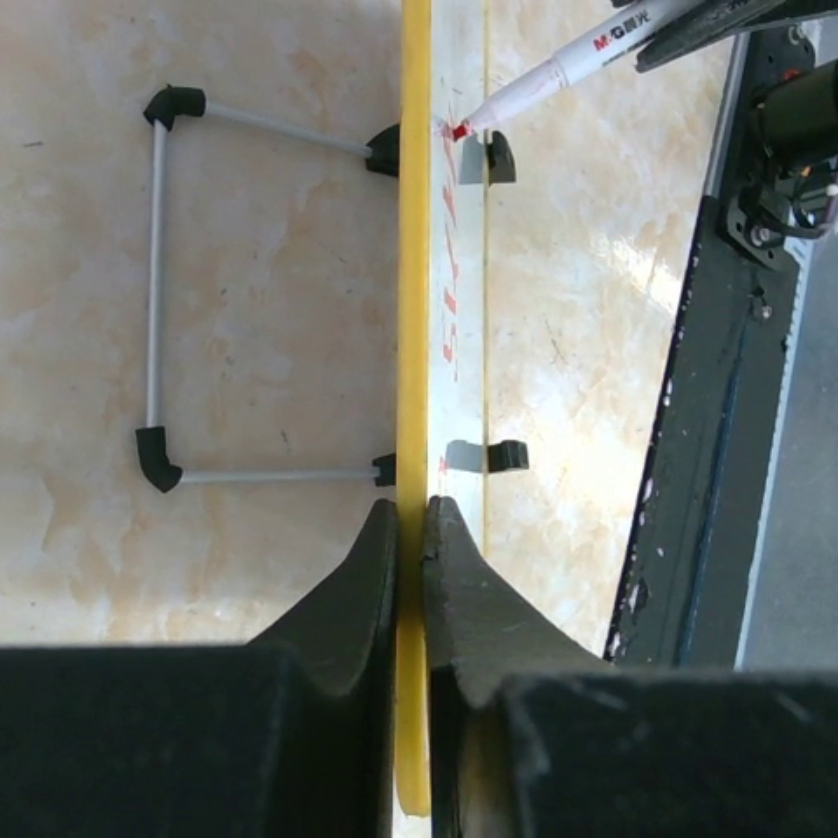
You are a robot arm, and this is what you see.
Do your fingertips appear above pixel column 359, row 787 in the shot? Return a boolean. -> true
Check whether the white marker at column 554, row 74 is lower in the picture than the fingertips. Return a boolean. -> false
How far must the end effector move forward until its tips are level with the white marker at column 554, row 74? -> 116 millimetres
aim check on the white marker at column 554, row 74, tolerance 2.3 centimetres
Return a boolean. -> false
